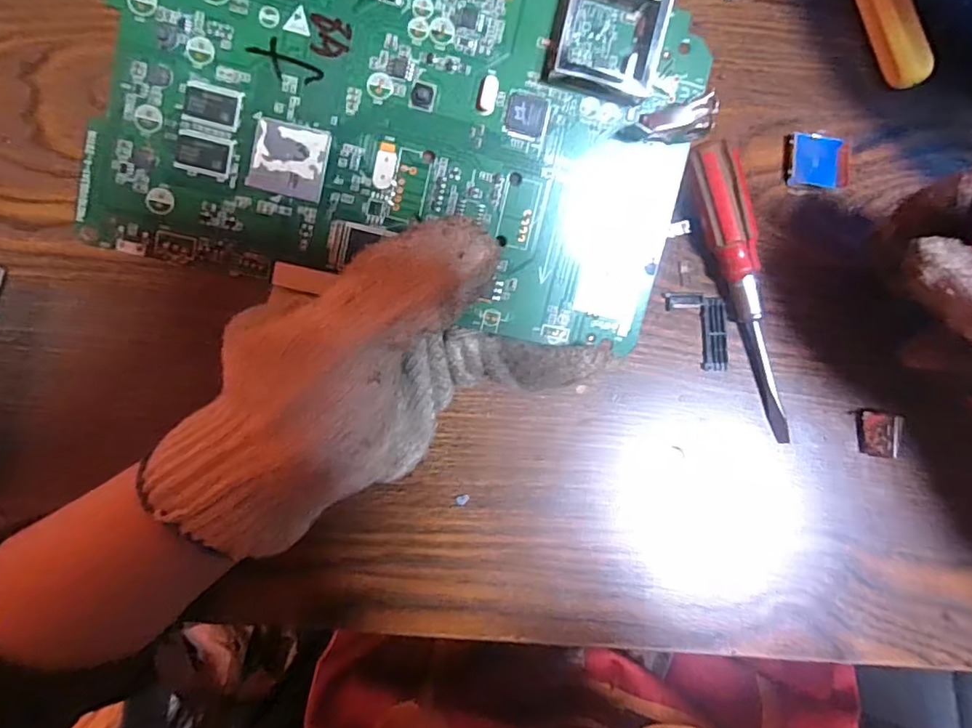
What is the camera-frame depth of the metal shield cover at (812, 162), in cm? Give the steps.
Opposite edges: (783, 162), (848, 162)
Real size across the view ≈ 3.2 cm
Size in pixels = 848 - 783 = 65 px
Focal length ≈ 550 px
Distance from the camera = focal length · real size / size in pixels = 550 · 3.2 / 65 = 27.1 cm
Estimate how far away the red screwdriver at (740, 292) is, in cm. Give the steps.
Opposite edges: (710, 142), (776, 441)
Real size across the view ≈ 14.2 cm
Size in pixels = √((776 - 710)² + (441 - 142)²) = 306 px
Distance from the camera = focal length · real size / size in pixels = 550 · 14.2 / 306 = 25.5 cm
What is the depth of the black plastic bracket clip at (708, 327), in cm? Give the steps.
Opposite edges: (704, 295), (704, 370)
Real size across the view ≈ 3.6 cm
Size in pixels = 370 - 295 = 75 px
Distance from the camera = focal length · real size / size in pixels = 550 · 3.6 / 75 = 26.4 cm
